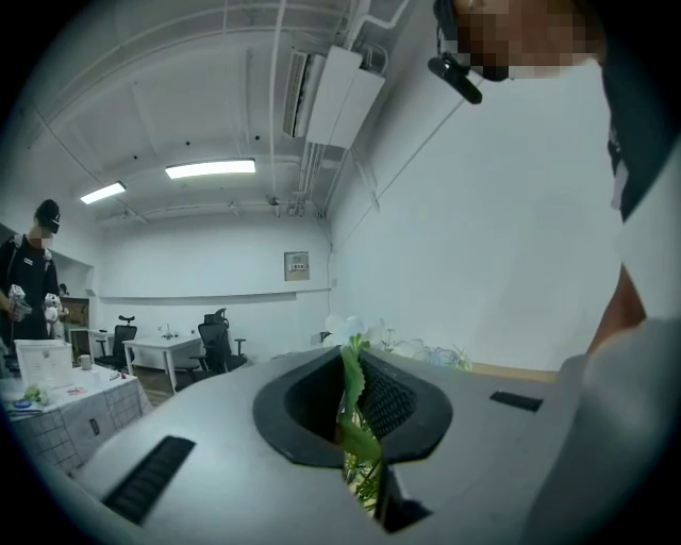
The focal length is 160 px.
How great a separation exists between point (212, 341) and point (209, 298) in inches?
32.68

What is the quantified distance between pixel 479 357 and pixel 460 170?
98.1cm

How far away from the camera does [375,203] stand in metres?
1.494

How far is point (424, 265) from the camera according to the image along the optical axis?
100.7 cm

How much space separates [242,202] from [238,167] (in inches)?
40.82

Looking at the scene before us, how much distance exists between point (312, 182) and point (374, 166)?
118.7 cm

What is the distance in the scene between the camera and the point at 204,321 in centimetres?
197.3

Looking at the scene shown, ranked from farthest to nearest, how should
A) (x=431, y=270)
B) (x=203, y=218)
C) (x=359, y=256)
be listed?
(x=203, y=218), (x=359, y=256), (x=431, y=270)

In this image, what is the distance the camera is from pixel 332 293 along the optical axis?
2.904 m

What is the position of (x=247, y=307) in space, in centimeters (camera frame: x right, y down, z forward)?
(-166.7, 55.6, 250.1)

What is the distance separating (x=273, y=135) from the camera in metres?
1.624

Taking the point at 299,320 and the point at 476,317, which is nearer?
the point at 476,317

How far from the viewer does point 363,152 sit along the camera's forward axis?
5.508 feet

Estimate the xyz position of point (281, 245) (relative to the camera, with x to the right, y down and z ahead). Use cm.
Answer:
(-115.9, -54.2, 282.7)

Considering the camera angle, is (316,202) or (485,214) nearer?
(485,214)

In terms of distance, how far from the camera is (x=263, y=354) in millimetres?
2429

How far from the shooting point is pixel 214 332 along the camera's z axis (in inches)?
73.76

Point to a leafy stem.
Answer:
[351,398]
